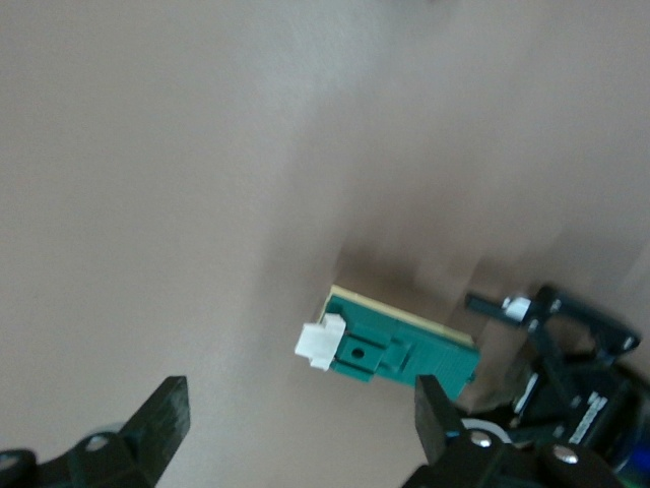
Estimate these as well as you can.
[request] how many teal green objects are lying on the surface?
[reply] just one
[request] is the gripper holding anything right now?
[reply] no, nothing is held between its black fingers.
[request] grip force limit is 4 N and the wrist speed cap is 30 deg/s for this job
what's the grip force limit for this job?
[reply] 4 N
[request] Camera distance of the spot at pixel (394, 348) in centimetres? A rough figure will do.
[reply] 28 centimeters, roughly.
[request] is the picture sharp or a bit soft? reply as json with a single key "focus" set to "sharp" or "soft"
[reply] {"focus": "soft"}
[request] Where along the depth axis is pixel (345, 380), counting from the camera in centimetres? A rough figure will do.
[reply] It's roughly 33 centimeters from the lens.
